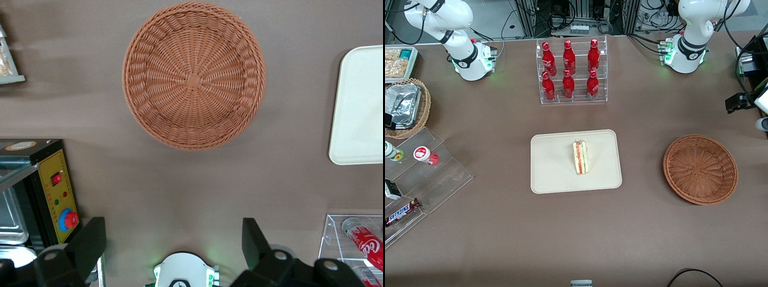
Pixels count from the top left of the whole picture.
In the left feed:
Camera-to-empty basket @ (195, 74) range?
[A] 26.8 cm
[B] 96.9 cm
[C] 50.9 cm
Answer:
[C] 50.9 cm
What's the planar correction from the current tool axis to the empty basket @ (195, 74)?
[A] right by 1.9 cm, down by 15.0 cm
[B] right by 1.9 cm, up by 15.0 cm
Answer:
[B] right by 1.9 cm, up by 15.0 cm
